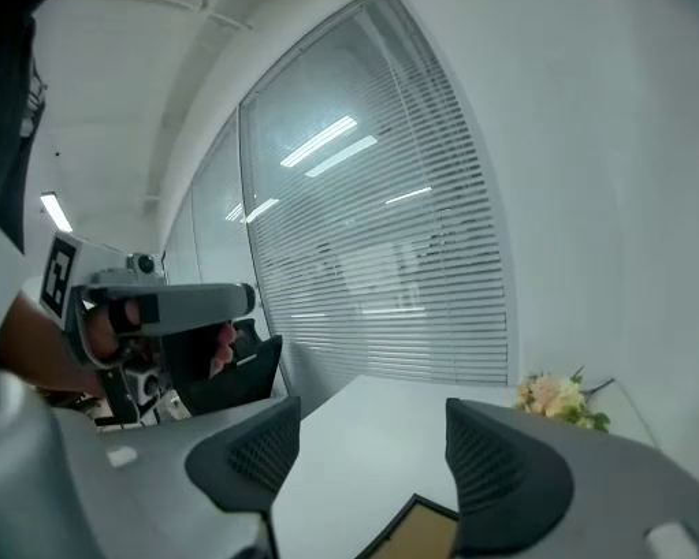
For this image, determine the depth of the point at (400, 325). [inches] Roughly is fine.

About 26 in.

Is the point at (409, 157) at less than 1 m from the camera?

Yep.

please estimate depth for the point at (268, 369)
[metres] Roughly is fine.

About 0.96 m.

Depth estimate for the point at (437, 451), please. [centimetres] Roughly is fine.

About 31 cm.

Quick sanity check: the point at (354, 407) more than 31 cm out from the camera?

Yep.

